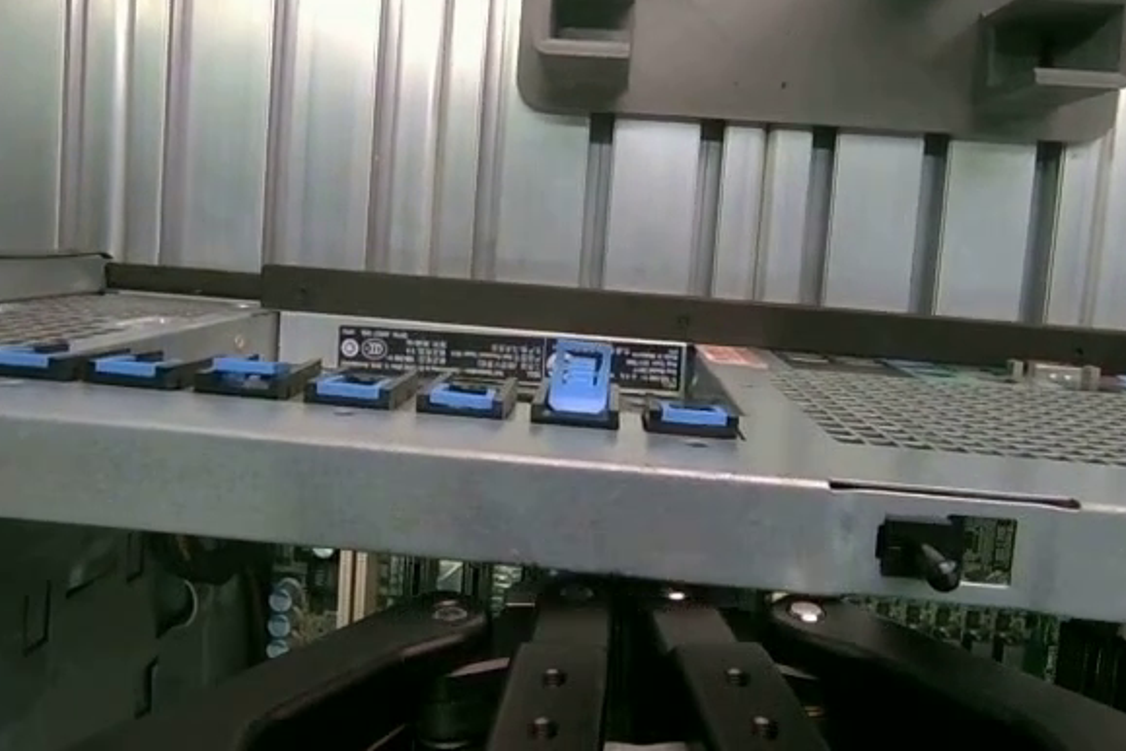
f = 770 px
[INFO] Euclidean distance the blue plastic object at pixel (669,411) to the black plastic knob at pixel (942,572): 0.05 metres.
